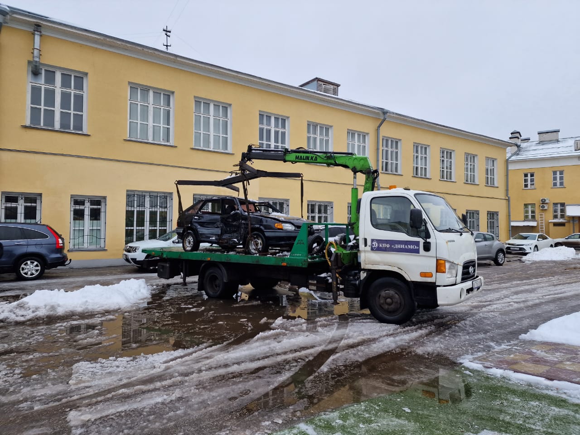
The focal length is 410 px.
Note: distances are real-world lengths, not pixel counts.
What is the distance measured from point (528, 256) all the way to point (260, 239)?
60.5 ft

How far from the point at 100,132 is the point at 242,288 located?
874 cm

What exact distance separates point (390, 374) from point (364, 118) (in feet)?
65.3

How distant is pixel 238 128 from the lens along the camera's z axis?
59.9 feet

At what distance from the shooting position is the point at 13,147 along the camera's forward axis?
13.3 metres

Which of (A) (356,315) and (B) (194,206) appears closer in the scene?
(A) (356,315)

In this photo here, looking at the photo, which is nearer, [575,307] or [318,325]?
[318,325]

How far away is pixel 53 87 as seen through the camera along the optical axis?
14.3 m

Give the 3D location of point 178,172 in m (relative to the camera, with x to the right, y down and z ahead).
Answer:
(-4.52, -1.81, 16.53)

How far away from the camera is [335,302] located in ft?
25.6

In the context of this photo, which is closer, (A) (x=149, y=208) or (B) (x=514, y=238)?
(A) (x=149, y=208)

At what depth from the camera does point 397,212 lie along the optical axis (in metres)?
6.82

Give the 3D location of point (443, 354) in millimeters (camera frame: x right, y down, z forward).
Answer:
(1988, 1771, 5293)

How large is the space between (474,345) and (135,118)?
14.5m

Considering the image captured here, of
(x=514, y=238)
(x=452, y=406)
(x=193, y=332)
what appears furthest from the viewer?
(x=514, y=238)

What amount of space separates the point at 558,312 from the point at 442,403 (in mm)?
5463

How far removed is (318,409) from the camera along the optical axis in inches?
145

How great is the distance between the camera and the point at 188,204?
16.7 m

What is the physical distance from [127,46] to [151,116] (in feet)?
8.65

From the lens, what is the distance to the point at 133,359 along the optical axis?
5066 mm

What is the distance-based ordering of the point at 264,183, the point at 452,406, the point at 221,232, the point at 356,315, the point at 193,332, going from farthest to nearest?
the point at 264,183 → the point at 221,232 → the point at 356,315 → the point at 193,332 → the point at 452,406

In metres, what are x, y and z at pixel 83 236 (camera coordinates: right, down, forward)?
(-7.41, 0.69, 14.63)

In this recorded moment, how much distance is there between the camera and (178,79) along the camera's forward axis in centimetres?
1675
